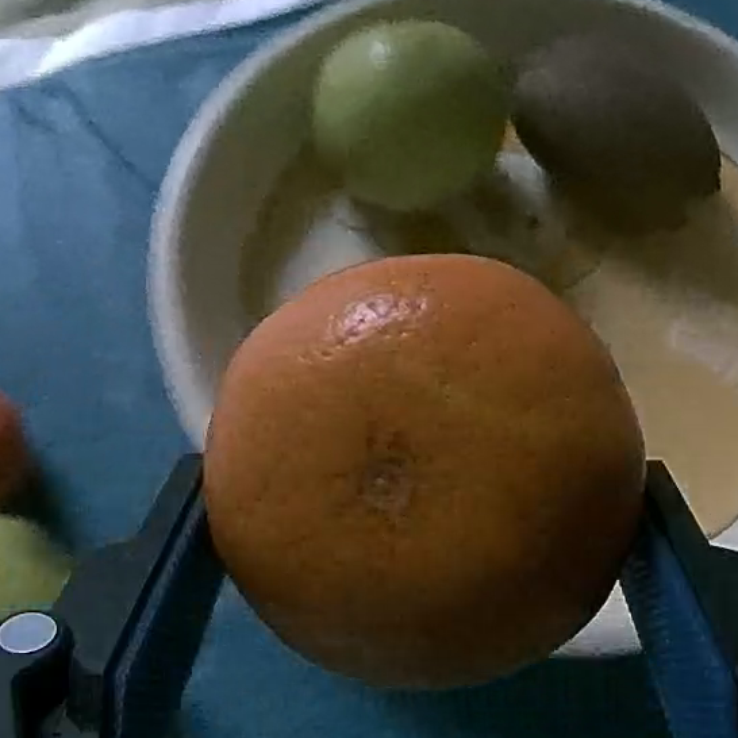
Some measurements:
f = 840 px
The gripper is over the brown kiwi and must go to the green fruit seen at [410, 115]. Which way across the image should it move, left or right? Left.
If this photo were mirrored by mistake, on which side of the green fruit seen at [410, 115] would the brown kiwi appear, right or left? Left.
